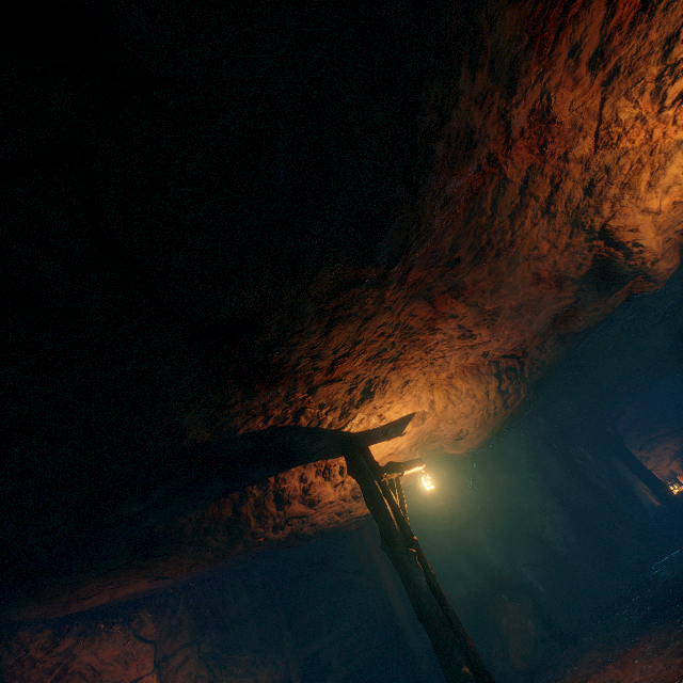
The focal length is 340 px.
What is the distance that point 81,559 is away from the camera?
4793mm

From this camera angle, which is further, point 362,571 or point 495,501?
point 495,501

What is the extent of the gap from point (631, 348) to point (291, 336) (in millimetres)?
12608

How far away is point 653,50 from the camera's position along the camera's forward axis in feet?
11.7

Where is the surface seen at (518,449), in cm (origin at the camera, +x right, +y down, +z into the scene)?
(637, 391, 1231)

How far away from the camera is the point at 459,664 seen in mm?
4301

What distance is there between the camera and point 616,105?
3965 mm

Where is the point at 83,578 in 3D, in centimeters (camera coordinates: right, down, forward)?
(-398, 367, 528)

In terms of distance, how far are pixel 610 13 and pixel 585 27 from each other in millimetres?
253

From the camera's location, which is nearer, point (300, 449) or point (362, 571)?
point (300, 449)

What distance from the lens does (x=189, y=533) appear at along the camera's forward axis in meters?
5.81

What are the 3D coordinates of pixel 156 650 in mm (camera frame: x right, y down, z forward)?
(-4922, 8213, 9078)

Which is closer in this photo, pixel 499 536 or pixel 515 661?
pixel 515 661

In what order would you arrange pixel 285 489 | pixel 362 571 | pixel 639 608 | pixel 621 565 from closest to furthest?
pixel 285 489 → pixel 639 608 → pixel 362 571 → pixel 621 565

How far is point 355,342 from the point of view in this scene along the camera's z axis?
4.54m

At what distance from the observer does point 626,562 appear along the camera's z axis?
1082 cm

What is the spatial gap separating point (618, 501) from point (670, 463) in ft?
27.6

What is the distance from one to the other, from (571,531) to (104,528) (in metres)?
14.0

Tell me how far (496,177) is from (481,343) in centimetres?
337

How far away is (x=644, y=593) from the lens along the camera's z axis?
8.37m

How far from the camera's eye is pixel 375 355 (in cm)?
527

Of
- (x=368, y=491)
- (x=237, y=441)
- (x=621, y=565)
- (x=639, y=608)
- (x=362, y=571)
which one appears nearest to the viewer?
(x=237, y=441)

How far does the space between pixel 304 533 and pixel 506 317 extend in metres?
6.47
